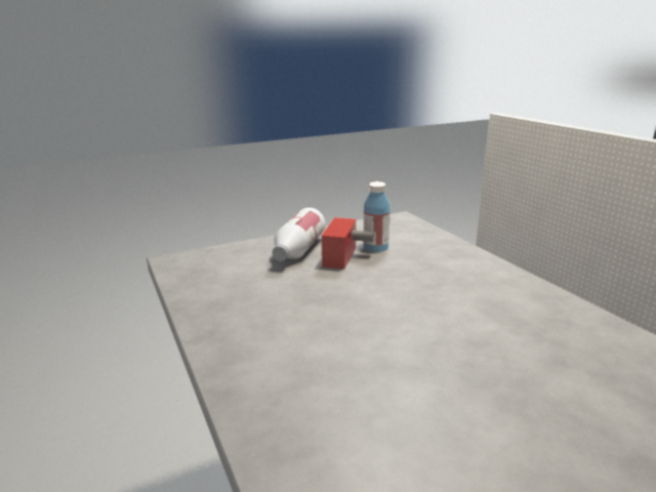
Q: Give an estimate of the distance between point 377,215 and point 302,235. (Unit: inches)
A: 6.0
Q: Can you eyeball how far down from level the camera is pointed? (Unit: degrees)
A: 22
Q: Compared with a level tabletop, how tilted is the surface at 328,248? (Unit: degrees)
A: 90
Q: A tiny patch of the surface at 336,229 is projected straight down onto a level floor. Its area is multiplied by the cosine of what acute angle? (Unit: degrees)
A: 0
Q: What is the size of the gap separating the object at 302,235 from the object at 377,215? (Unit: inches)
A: 3.4
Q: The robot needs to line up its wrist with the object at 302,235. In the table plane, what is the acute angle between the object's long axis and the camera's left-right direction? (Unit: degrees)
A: 72
